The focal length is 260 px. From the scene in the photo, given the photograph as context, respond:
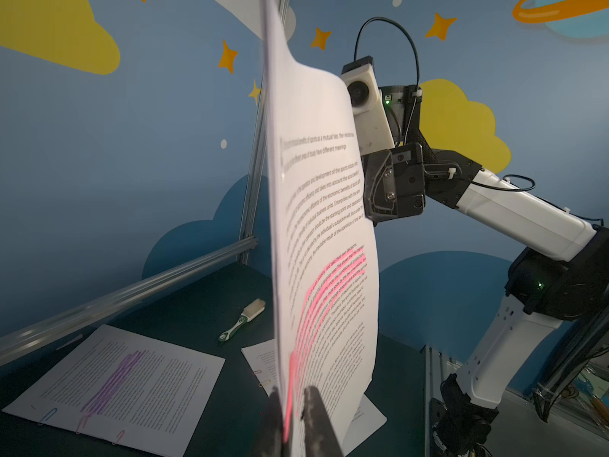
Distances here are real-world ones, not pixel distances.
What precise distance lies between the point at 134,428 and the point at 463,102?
0.939 m

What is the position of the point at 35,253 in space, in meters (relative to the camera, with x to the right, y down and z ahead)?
(-0.458, 0.039, 0.413)

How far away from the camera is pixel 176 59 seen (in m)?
0.542

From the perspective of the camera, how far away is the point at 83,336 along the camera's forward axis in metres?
0.509

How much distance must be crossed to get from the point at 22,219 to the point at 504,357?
0.814m

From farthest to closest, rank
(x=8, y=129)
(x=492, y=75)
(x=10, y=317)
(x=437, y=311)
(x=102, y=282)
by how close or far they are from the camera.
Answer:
(x=437, y=311) > (x=492, y=75) > (x=102, y=282) > (x=10, y=317) > (x=8, y=129)

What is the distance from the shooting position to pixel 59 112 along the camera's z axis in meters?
0.396

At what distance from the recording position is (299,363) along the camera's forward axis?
3.98 inches

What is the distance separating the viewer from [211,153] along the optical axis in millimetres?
705

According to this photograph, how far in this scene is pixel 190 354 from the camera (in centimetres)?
54.6

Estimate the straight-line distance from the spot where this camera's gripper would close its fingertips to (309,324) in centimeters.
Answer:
3.5

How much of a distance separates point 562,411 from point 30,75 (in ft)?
4.347

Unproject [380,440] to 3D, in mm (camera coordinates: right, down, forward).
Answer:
(153, 402, 496)

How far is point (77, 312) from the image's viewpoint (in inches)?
18.40

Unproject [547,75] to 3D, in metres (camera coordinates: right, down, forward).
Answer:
(0.523, -0.307, 0.606)

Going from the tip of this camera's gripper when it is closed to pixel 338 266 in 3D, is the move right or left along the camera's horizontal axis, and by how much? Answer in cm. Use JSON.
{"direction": "right", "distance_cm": 2.6}

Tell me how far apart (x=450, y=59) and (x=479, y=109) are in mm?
132

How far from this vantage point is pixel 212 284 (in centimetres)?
79.0

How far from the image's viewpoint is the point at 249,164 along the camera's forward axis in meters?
0.872

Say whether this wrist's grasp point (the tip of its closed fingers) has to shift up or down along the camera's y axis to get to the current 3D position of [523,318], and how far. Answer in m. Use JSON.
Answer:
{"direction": "down", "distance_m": 0.075}

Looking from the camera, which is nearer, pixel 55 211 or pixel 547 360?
pixel 55 211

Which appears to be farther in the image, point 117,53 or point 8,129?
point 117,53

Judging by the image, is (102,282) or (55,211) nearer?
(55,211)

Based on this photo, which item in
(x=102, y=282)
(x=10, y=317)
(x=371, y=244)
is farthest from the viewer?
(x=102, y=282)

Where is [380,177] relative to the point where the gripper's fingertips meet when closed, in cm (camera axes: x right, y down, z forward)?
(7.7, -10.2, 16.3)

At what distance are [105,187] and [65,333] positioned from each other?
263 millimetres

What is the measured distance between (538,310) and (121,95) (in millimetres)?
763
